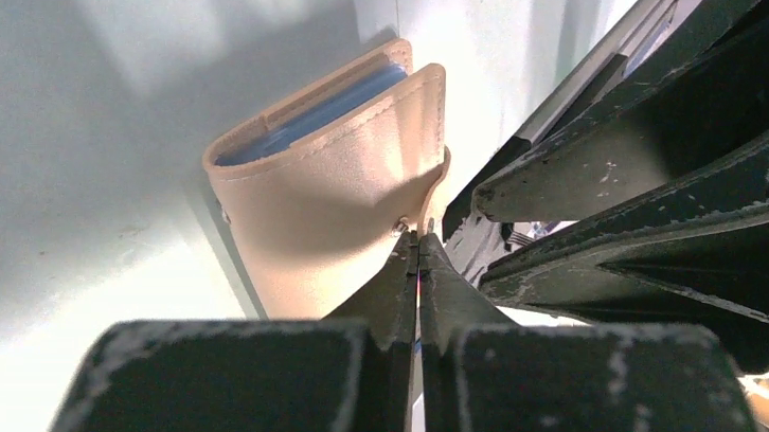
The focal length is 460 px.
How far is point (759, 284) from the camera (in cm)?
11.5
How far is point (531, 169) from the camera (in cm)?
14.5
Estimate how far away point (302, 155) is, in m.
0.106
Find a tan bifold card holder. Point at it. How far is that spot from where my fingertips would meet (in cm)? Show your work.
Where the fingertips would meet: at (419, 244), depth ~ 14.9 cm
Tan bifold card holder: at (326, 172), depth ~ 11.3 cm
Forward = object depth - fingertip depth = 11.3 - 14.9 = -3.6 cm
Right of the fingertips ~ -2.3 cm
Down from the fingertips ~ -2.2 cm
Straight-line distance = sqrt(forward**2 + right**2 + down**2) = sqrt((-3.6)**2 + (-2.3)**2 + (-2.2)**2) = 4.8 cm
